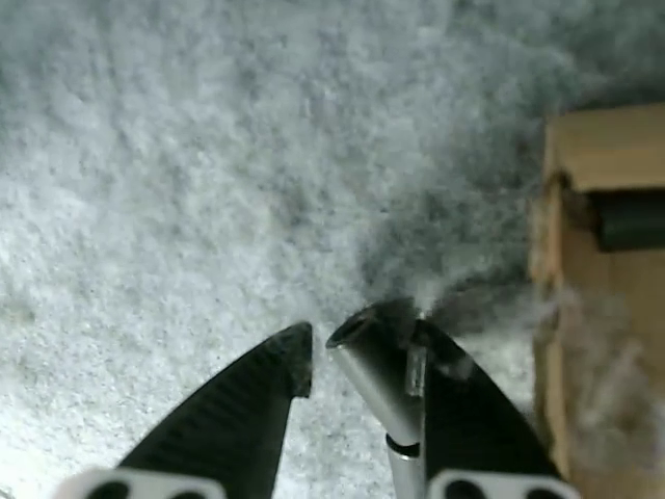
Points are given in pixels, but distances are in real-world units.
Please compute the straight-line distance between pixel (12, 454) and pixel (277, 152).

0.215 m

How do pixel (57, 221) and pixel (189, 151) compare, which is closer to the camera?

pixel (189, 151)

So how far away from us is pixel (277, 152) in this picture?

0.130 m

